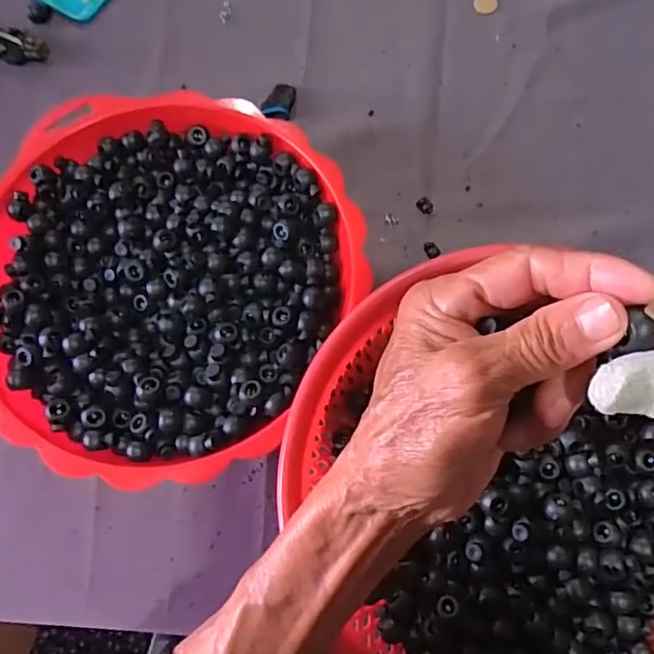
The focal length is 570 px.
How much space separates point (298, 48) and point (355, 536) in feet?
1.353

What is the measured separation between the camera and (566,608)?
30.4 centimetres

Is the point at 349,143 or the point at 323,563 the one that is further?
the point at 349,143

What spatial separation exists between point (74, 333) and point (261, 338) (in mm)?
110

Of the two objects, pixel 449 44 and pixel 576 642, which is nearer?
pixel 576 642

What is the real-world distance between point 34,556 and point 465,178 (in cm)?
40.6

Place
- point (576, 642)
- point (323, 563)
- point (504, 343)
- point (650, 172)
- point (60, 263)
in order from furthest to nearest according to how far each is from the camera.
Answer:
point (650, 172) → point (60, 263) → point (576, 642) → point (323, 563) → point (504, 343)

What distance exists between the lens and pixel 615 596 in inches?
11.83

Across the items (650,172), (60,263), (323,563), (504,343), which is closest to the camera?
(504,343)

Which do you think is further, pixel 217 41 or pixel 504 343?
pixel 217 41

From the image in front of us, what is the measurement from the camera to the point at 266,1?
1.605ft

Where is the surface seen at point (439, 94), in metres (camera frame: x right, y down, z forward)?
(0.090, -0.187, 0.463)

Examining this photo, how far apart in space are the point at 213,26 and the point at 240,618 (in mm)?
455

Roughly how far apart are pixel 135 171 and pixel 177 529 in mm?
242

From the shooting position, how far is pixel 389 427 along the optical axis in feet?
0.642

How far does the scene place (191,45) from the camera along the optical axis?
0.481m

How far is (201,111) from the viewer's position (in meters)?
0.382

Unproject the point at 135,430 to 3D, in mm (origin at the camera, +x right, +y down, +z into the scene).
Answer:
(-112, 61, 334)

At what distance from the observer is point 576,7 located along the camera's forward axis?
48.1cm

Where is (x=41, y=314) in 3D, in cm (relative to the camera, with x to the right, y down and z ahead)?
(-17.3, -0.7, 35.0)

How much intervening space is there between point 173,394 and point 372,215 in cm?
19.7

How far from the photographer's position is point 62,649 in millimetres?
770

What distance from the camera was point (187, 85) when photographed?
0.468 m
